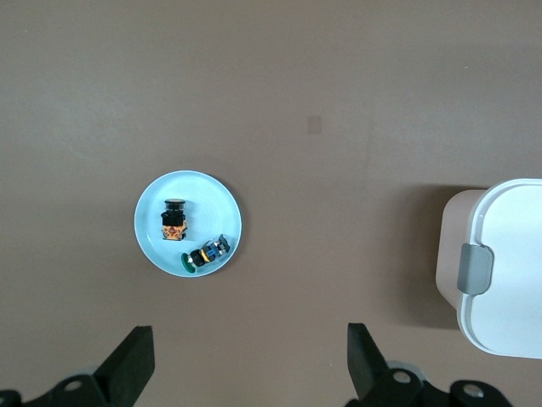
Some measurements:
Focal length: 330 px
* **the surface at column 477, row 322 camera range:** 421 millimetres
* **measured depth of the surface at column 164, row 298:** 596 millimetres
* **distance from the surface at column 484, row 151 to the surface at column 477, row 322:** 286 millimetres
